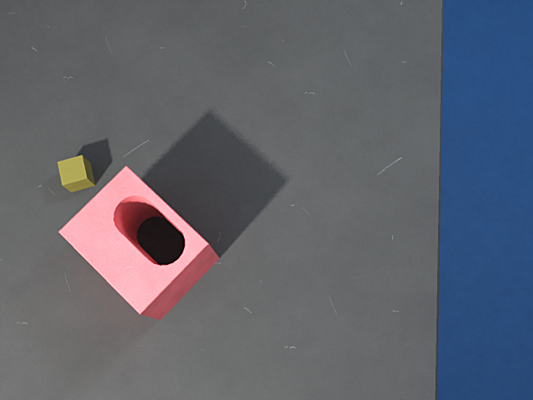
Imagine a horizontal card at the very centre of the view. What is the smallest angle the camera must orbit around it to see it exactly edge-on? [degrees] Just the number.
75

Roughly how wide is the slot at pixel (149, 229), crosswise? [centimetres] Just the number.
2.9

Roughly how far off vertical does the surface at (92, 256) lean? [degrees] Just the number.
90

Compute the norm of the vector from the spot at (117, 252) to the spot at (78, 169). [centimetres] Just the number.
9.6

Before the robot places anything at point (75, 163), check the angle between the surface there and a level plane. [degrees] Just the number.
0

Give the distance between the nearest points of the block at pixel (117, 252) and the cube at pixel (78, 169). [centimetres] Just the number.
3.4

